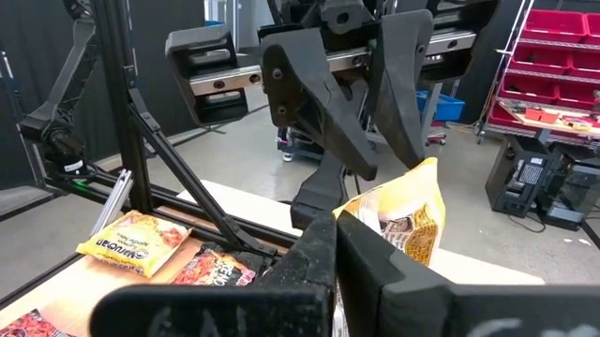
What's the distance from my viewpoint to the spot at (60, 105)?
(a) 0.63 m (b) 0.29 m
(a) 0.63 m
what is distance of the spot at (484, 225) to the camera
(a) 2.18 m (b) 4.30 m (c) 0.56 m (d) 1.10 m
(a) 2.18 m
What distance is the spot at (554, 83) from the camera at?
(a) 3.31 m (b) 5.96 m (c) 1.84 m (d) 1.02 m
(a) 3.31 m
